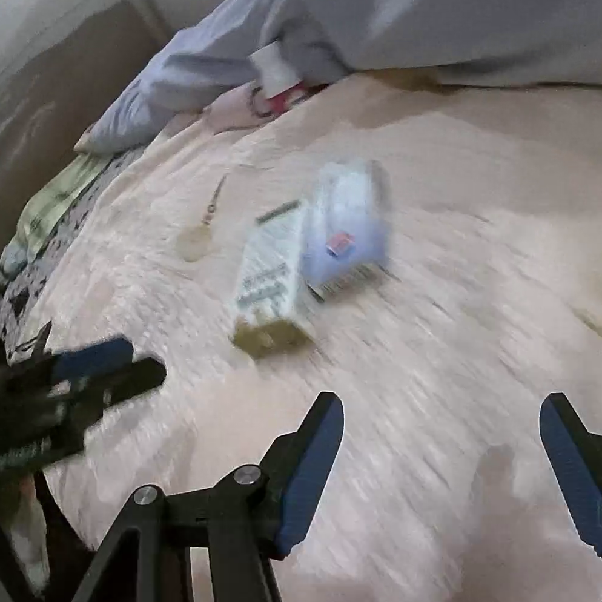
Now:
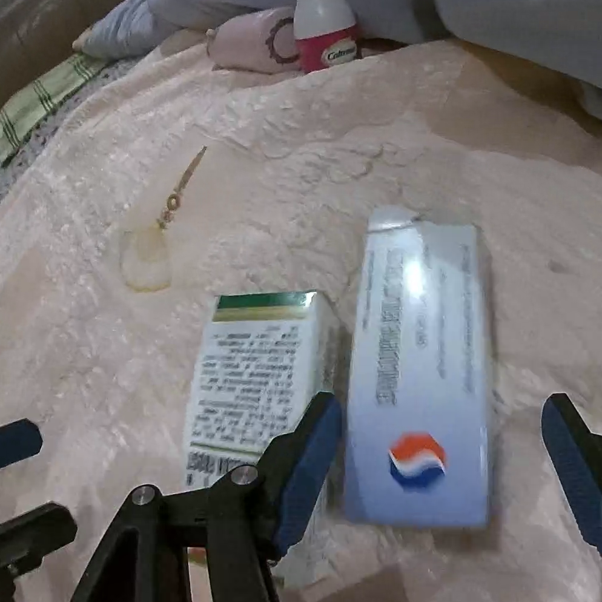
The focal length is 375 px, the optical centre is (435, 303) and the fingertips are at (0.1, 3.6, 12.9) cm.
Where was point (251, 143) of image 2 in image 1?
[253, 163]
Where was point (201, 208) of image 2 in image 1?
[230, 206]
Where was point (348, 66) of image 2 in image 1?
[301, 105]
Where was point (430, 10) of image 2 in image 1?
[337, 58]
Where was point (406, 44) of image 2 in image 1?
[332, 83]
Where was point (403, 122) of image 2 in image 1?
[339, 127]
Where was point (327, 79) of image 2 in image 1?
[290, 116]
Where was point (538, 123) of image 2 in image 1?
[412, 101]
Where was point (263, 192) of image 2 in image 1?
[265, 187]
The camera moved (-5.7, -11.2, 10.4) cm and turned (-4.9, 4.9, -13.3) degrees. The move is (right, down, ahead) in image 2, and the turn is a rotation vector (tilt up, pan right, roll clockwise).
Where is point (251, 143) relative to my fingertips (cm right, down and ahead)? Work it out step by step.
In image 1: (253, 163)
Lens distortion: too large to triangulate
Estimated depth ≈ 19.9 cm
Right of the camera ≈ -11.6 cm
Down from the camera ≈ -10.1 cm
Offset = (right, down, depth) - fingertips = (-11.6, -10.1, 19.9) - (0.1, 3.6, 12.9) = (-11.7, -13.7, 7.0) cm
Would the fingertips close on that exact spot? no
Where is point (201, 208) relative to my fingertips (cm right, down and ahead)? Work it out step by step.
In image 1: (230, 206)
Lens distortion: too large to triangulate
Estimated depth ≈ 19.0 cm
Right of the camera ≈ -14.2 cm
Down from the camera ≈ -5.8 cm
Offset = (right, down, depth) - fingertips = (-14.2, -5.8, 19.0) - (0.1, 3.6, 12.9) = (-14.3, -9.4, 6.1) cm
Would the fingertips close on that exact spot? no
